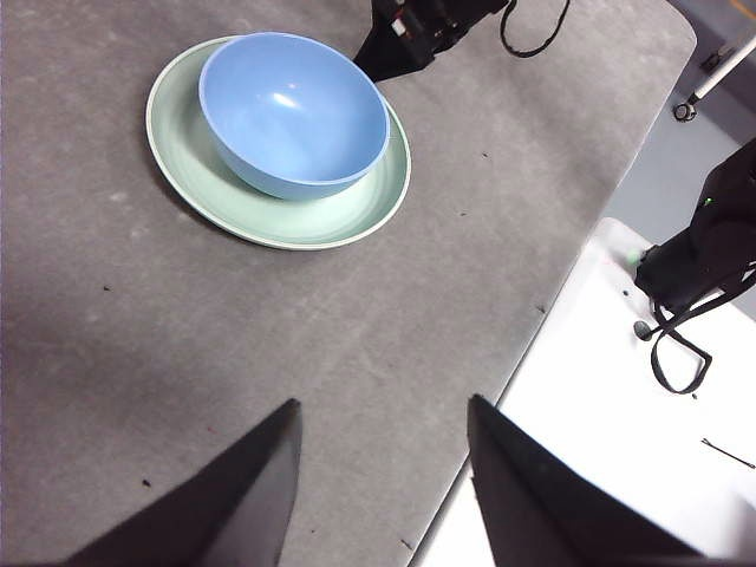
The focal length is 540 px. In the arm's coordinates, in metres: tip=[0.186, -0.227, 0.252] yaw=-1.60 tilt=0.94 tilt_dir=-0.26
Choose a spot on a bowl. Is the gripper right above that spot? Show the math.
Bowl: pixel (289, 112)
Going straight down, the gripper lands at: (275, 532)
Offset right in the image ≈ -0.023 m (measured in the arm's xy plane; from this camera angle, the point appears right of the landing spot)
Offset up in the image ≈ 0.310 m
Image right, in the arm's axes = (cos(yaw), sin(yaw)) = (cos(-1.60), sin(-1.60)) = (-0.029, -1.000)
Image up, in the arm's axes = (-sin(yaw), cos(yaw)) = (1.000, -0.029)
Move = offset right × image right + offset up × image up = -0.023 × (-0.029, -1.000) + 0.310 × (1.000, -0.029) = (0.311, 0.014) m
Goal = tip + move = (0.186, -0.227) + (0.311, 0.014) = (0.497, -0.213) m
Length of the move = √(0.311² + 0.014²) = 0.311 m
Lined up (within 0.02 m)? 0.311 ≥ 0.02, so no
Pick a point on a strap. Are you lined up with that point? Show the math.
Strap: pixel (664, 383)
Going straight down, the gripper lands at: (275, 532)
Offset right in the image ≈ 0.319 m
Offset up in the image ≈ 0.127 m
Image right, in the arm's axes = (cos(yaw), sin(yaw)) = (cos(-1.60), sin(-1.60)) = (-0.029, -1.000)
Image up, in the arm's axes = (-sin(yaw), cos(yaw)) = (1.000, -0.029)
Move = offset right × image right + offset up × image up = 0.319 × (-0.029, -1.000) + 0.127 × (1.000, -0.029) = (0.118, -0.323) m
Goal = tip + move = (0.186, -0.227) + (0.118, -0.323) = (0.304, -0.550) m
Length of the move = √(0.118² + (-0.323)²) = 0.344 m
Lined up (within 0.02 m)? 0.344 ≥ 0.02, so no
